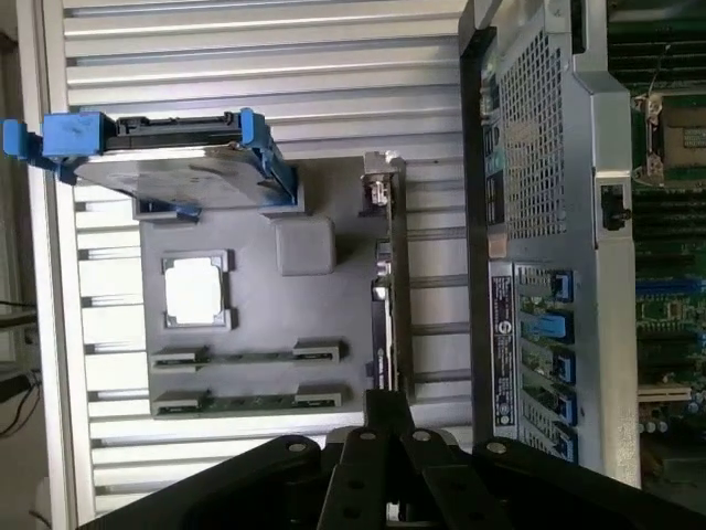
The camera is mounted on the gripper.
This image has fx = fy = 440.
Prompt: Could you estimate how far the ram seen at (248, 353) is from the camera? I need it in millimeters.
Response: 352 mm.

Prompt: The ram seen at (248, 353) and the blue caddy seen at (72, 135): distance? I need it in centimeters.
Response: 20.7 cm.

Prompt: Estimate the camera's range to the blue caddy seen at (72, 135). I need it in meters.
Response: 0.197 m.

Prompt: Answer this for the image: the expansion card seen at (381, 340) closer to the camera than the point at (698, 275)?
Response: Yes.

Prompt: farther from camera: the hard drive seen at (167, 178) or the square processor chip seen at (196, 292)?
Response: The square processor chip.

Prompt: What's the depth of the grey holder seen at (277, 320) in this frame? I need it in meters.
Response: 0.352 m.

